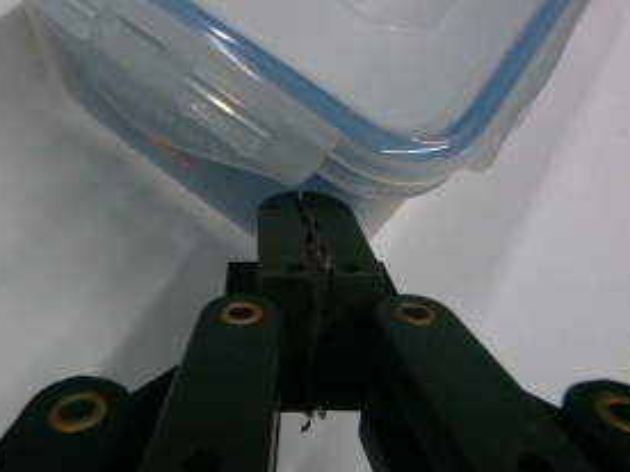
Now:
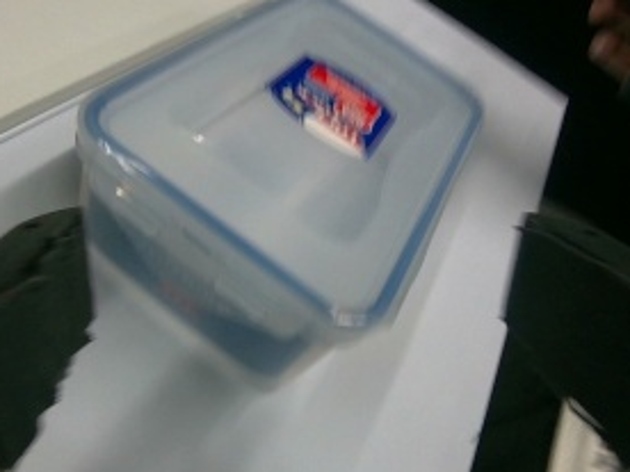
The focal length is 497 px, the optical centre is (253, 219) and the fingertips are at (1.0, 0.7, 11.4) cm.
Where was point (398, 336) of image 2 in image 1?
[523, 176]
